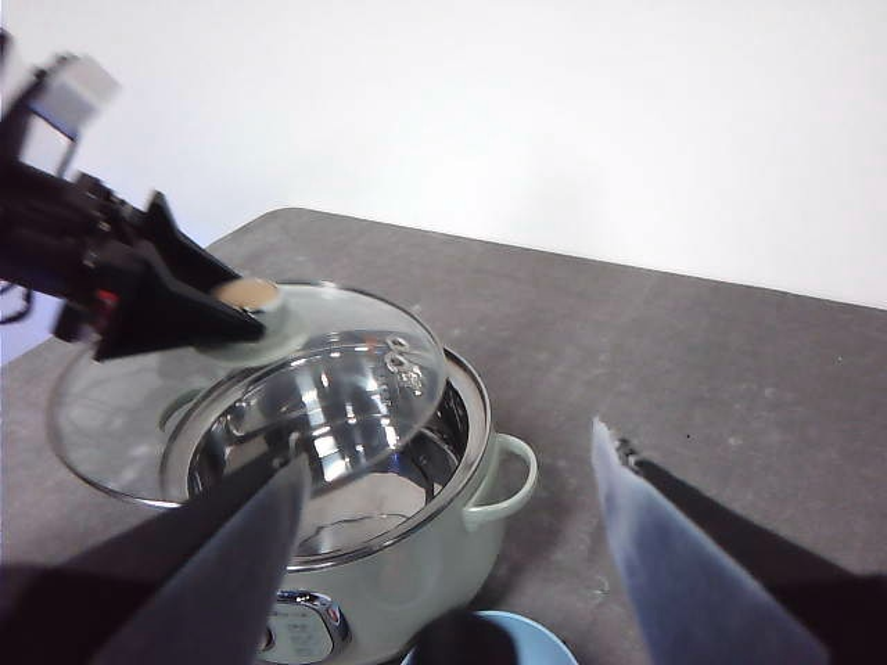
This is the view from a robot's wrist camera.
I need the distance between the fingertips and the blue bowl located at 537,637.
Around 32.0 cm.
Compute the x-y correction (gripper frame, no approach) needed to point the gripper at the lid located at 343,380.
9.3 cm to the left, then 15.7 cm down.
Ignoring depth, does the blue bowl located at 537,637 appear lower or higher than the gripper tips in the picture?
Lower.
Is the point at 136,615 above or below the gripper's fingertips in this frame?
Below.
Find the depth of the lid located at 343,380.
Around 52.5 cm.
